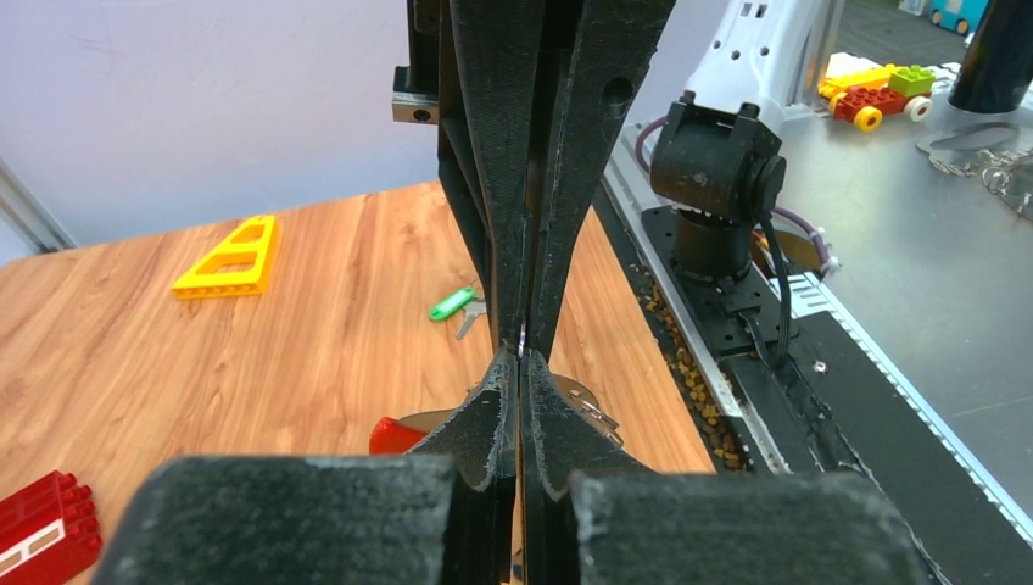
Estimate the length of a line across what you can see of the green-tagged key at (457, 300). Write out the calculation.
True size ~ 4.7 cm
Edge pixels: (430, 318), (473, 290)
Size in pixels = sqrt((473 - 430)**2 + (318 - 290)**2) = 51 px
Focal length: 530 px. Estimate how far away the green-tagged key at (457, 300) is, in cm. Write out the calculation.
Depth = focal length * true size / size in pixels = 530 * 4.7 / 51 = 48.8 cm
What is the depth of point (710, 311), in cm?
42.6
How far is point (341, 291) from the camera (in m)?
0.518
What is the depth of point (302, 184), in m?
0.702
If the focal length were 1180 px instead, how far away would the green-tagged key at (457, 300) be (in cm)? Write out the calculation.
Depth = focal length * true size / size in pixels = 1180 * 4.7 / 51 = 108.7 cm
